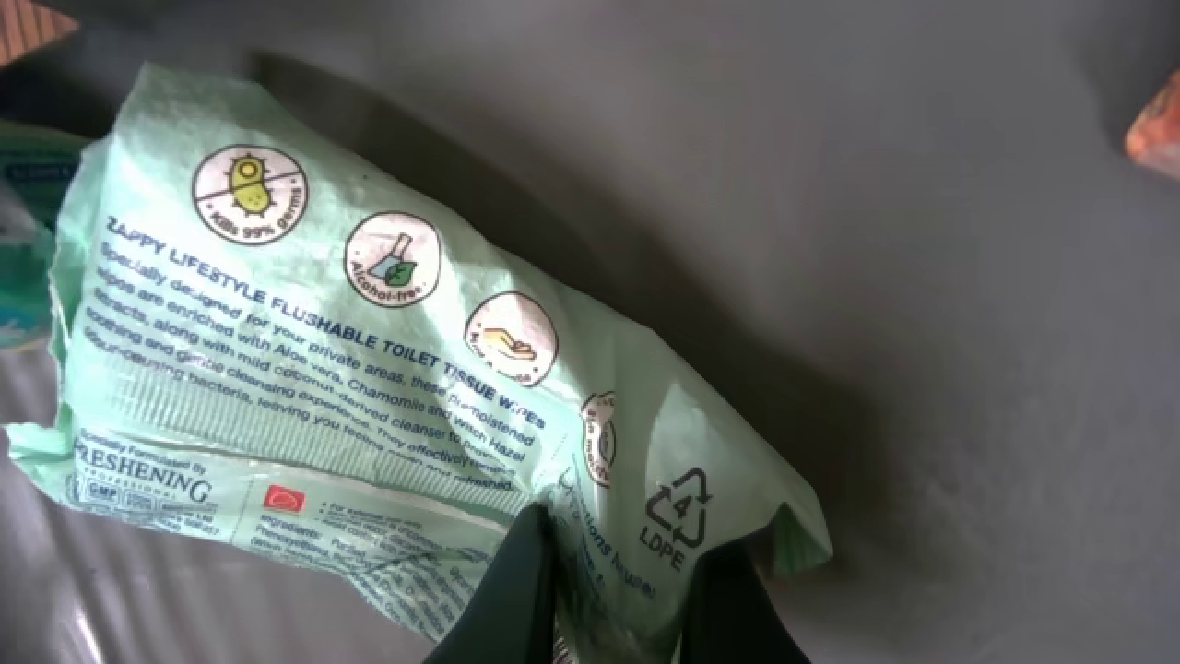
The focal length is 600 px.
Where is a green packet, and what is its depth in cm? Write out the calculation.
Position in the image: (39, 150)
Edge pixels: (42, 130), (42, 338)
Size in pixels = 338 - 130 = 208 px
Physical size: about 3.5 cm
Depth = focal length * physical size / size in pixels = 600 * 3.5 / 208 = 10.1 cm
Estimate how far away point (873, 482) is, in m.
0.096
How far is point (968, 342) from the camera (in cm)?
8.9
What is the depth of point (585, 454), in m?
0.081
